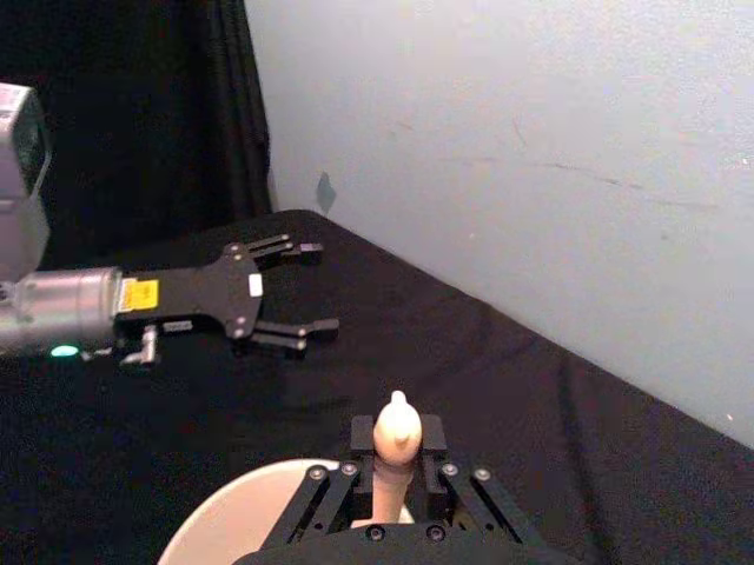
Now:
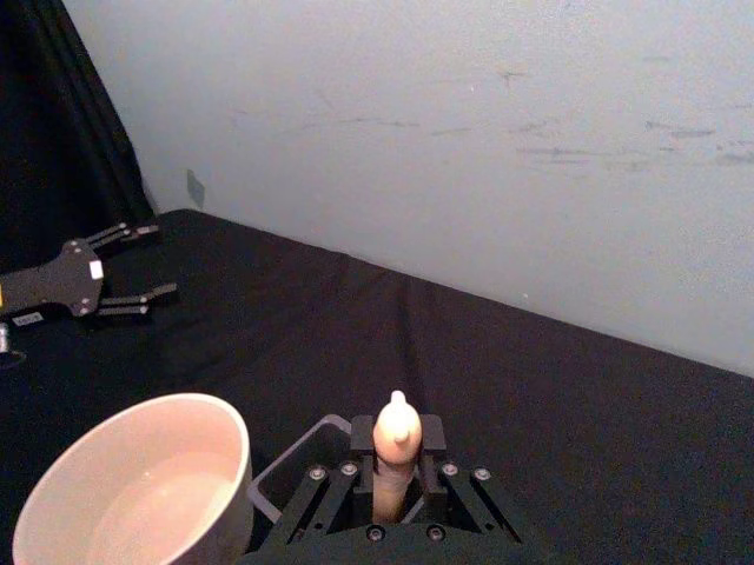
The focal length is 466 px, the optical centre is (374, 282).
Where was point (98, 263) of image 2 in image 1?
[258, 277]
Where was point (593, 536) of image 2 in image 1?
out of view
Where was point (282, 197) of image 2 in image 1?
[426, 225]
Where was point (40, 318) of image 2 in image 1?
[189, 327]
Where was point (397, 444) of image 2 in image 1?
moved
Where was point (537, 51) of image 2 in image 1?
out of view
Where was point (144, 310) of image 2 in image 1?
[301, 345]
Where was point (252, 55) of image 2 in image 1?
[440, 72]
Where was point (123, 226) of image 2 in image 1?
[285, 237]
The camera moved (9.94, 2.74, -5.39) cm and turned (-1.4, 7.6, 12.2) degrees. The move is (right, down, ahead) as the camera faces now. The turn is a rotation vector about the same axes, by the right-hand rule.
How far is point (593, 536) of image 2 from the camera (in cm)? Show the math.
In image 1: out of view, so can't triangulate
Estimated depth ≈ 27.8 cm
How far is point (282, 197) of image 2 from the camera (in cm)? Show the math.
In image 1: (426, 225)
Lens distortion: small
Corrected for the turn = (426, 225) rotated by (1.4, -7.6, -12.2) degrees = (350, 211)
Shift in x = 350 - 282 = 68 px
Pixels from centre = 350 - 374 = -24 px
Depth = (focal length * move right - pixels from centre * move ahead) / shift = (466 * 9.94 - (-24) * (-5.39)) / 68 = (4632.04 - 129.36) / 68 = 4502.68 / 68 = 66.2 cm
